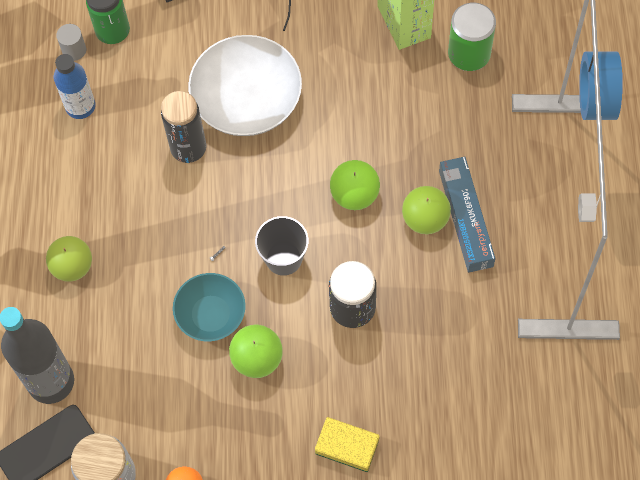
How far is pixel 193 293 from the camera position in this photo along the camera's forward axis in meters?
2.424

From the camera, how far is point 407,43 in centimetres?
259.4

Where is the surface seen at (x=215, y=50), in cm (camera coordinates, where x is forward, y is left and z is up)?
(256.9, 17.9, 32.4)

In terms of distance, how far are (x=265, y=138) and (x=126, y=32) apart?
0.315 metres

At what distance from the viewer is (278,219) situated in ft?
7.896

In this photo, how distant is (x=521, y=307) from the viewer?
2.417 metres

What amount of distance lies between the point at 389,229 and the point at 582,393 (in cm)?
41.0

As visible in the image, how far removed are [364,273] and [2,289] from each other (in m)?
0.601

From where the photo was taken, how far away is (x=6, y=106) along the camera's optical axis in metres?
2.579

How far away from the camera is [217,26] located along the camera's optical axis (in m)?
2.630

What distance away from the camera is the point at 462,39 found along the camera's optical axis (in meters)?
2.492

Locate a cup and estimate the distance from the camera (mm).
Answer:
[282, 244], 2464 mm

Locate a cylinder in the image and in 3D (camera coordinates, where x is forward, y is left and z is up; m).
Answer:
[71, 41], at (2.563, 0.424, 0.338)

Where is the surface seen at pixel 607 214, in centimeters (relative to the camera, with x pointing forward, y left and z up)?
(247.6, -47.3, 4.2)

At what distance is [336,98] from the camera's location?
8.432 ft

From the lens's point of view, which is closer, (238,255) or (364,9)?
(238,255)

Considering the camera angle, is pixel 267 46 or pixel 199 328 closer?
pixel 199 328

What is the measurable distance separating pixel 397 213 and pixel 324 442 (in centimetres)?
41.4

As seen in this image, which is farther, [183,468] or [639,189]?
[639,189]
